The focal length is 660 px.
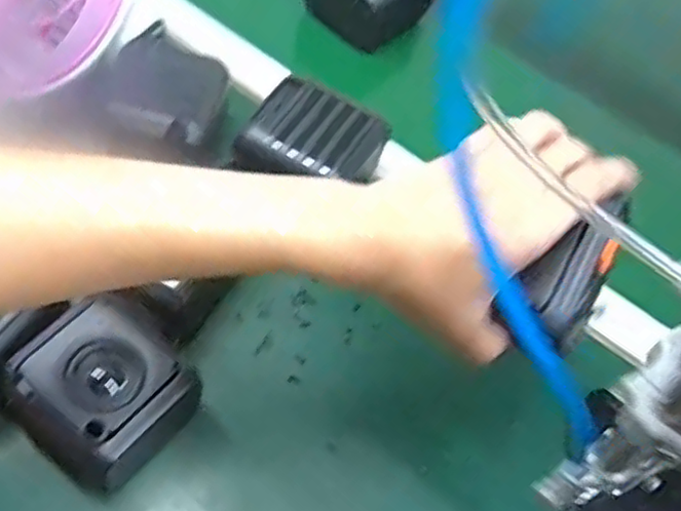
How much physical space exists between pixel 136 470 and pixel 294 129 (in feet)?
0.86

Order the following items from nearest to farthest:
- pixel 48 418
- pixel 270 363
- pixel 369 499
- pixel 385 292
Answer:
pixel 385 292 → pixel 48 418 → pixel 369 499 → pixel 270 363

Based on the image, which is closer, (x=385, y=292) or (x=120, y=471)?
(x=385, y=292)

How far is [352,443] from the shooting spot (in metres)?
0.42

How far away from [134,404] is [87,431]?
30mm

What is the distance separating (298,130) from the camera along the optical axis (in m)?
0.49

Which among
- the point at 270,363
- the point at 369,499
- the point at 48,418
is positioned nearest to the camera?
the point at 48,418

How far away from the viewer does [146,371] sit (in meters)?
0.36

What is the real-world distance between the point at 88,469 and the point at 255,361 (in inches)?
5.14

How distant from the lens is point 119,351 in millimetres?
370

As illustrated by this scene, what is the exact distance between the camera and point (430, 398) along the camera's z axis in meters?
0.45

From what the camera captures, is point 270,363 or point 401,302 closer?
point 401,302

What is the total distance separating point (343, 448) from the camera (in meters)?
0.41

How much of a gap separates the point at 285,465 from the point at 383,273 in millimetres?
159

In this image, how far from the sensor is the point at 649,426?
0.23 metres

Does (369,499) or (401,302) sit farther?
(369,499)

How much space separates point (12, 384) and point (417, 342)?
272 mm

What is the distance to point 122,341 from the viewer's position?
1.225 feet

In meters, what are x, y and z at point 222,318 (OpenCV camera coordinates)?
(-0.083, 0.045, 0.452)

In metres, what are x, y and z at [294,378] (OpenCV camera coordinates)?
(-0.031, 0.083, 0.438)

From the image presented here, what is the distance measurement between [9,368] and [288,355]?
0.18m

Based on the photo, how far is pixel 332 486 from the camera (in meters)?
0.40

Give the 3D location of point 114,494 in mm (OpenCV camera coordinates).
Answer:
(-135, 144, 364)
